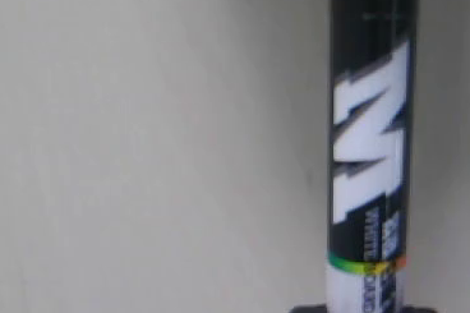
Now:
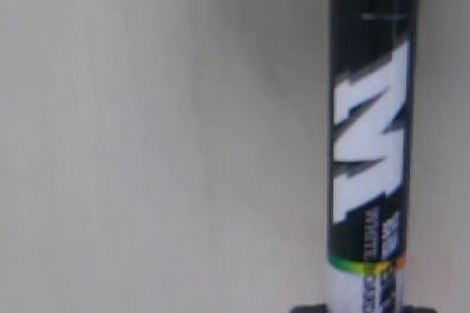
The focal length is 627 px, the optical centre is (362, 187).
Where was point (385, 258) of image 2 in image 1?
moved
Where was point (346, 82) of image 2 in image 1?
moved
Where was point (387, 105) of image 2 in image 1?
moved
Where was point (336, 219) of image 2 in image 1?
moved
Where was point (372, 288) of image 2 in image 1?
moved
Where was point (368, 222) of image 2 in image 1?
moved
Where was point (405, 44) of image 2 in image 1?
moved
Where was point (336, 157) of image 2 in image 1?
moved
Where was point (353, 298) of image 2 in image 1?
moved
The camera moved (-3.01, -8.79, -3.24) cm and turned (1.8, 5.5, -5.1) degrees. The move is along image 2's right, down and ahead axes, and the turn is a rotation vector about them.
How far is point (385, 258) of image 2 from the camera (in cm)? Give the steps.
Same point in image 1: it moved, so can't triangulate
Estimated depth ≈ 10.0 cm
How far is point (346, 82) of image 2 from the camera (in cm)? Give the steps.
Same point in image 1: it moved, so can't triangulate
Estimated depth ≈ 9.3 cm
